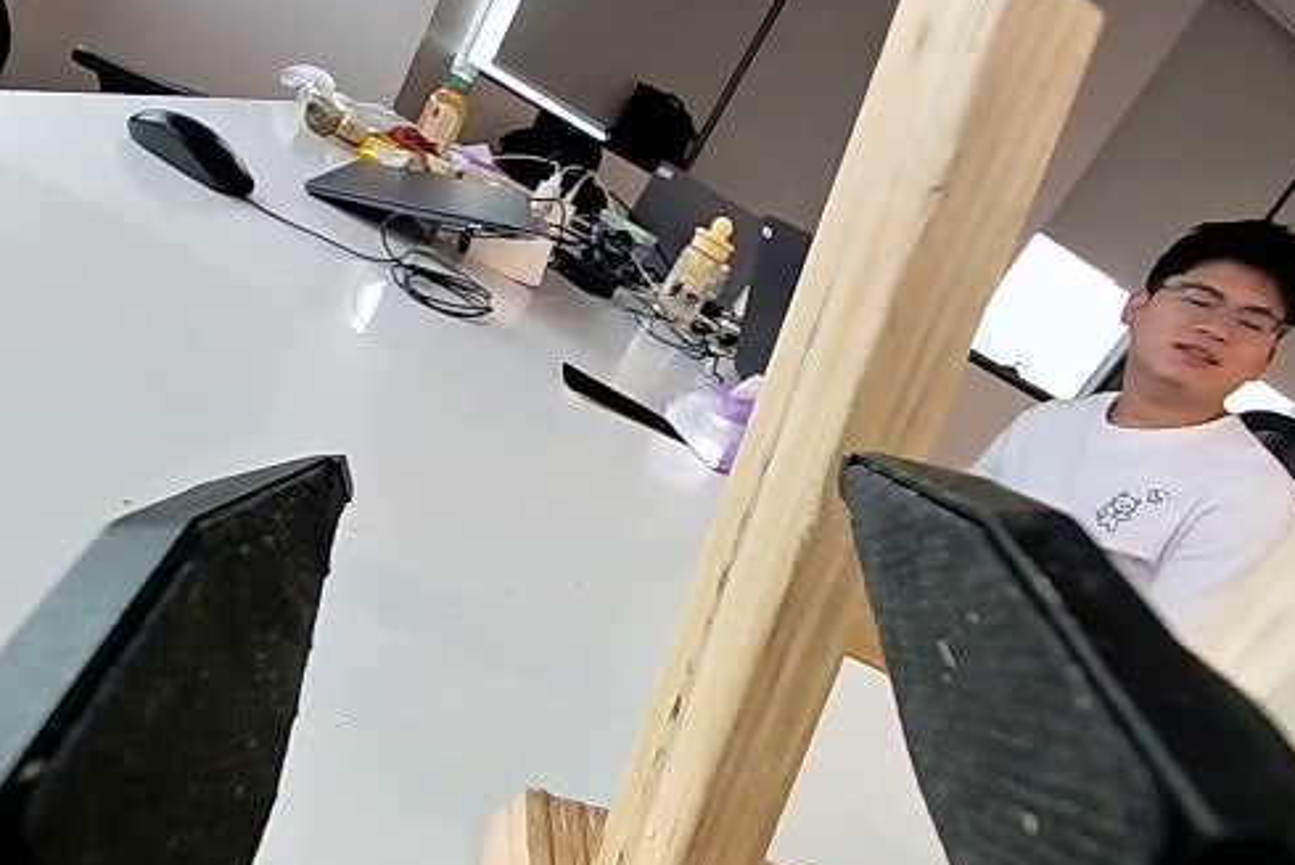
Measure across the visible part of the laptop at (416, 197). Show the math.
Real span ≈ 23.4 cm
Edge pixels: (311, 180), (530, 217)
Apparent span = sqrt((530 - 311)^2 + (217 - 180)^2) = 222 px
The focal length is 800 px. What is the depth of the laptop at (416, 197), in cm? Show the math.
Depth = focal length * real span / apparent span = 800 * 23.4 / 222 = 84.3 cm
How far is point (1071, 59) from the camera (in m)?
0.131
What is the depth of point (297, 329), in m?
0.474
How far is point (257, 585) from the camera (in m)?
0.078
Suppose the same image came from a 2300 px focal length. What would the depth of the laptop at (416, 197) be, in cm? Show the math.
Depth = focal length * real span / apparent span = 2300 * 23.4 / 222 = 242.4 cm
